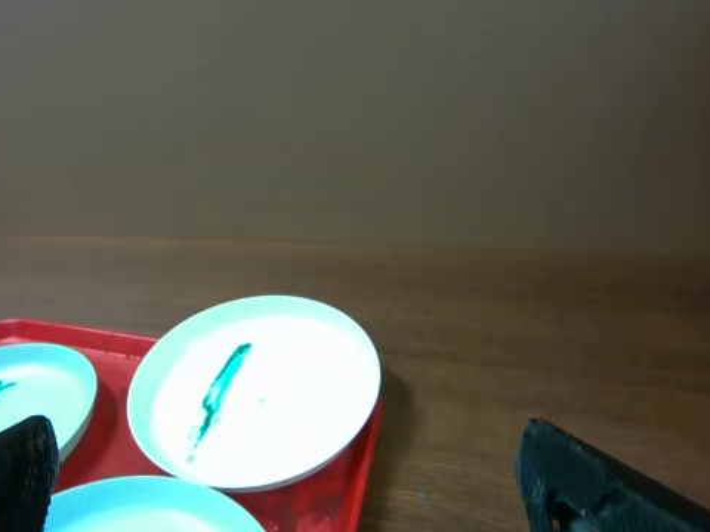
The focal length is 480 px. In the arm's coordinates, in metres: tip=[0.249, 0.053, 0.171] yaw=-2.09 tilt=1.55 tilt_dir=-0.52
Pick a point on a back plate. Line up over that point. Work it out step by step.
Back plate: pixel (255, 387)
Going straight down, the gripper lands: below the image
Error right in the image: about -0.037 m
Error up in the image: about 0.215 m
Image right, in the arm's axes = (cos(yaw), sin(yaw)) = (cos(-2.09), sin(-2.09)) = (-0.496, -0.868)
Image up, in the arm's axes = (-sin(yaw), cos(yaw)) = (0.868, -0.496)
Move = error right * image right + error up * image up = -0.037 * (-0.496, -0.868) + 0.215 * (0.868, -0.496) = (0.205, -0.075) m
Goal = tip + move = (0.249, 0.053) + (0.205, -0.075) = (0.454, -0.022) m
Distance to move = sqrt(0.205^2 + (-0.075)^2) = 0.218 m
Lined up before the move (within 0.02 m)? 0.218 >= 0.02, so no
